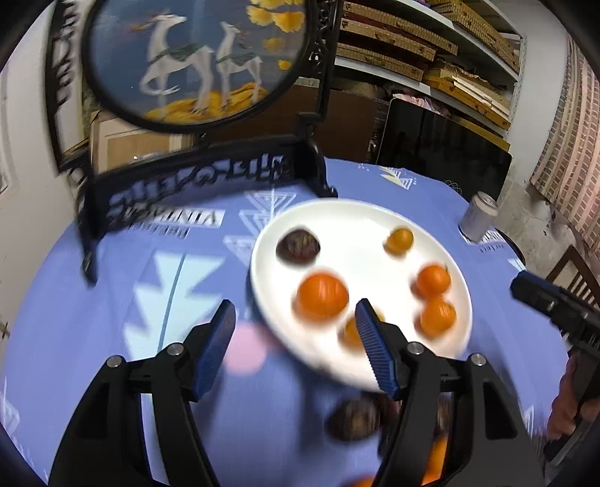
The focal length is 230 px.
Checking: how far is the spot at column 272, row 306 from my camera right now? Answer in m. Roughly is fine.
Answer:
0.19 m
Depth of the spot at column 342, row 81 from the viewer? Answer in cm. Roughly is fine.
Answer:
89 cm
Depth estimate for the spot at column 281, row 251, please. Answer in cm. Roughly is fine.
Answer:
25 cm
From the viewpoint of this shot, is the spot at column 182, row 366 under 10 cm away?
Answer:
Yes
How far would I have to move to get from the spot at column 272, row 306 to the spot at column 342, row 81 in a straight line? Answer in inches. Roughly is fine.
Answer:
44 in
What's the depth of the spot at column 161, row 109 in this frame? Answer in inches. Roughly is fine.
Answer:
8 in
